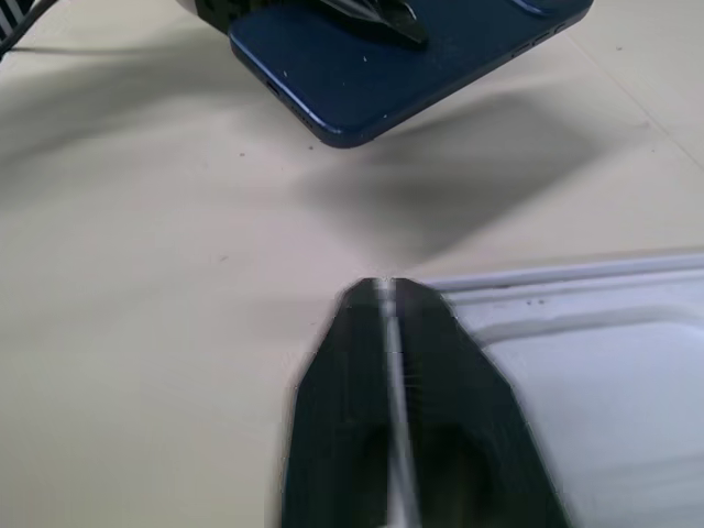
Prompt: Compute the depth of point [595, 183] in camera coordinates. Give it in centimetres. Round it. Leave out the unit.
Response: 24

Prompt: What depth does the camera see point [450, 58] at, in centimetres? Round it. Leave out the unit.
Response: 15

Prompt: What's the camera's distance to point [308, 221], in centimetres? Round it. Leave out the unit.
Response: 21

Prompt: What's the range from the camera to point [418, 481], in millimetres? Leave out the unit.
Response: 65

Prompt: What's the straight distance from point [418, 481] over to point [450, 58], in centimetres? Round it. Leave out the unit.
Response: 14

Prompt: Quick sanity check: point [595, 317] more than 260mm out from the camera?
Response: No

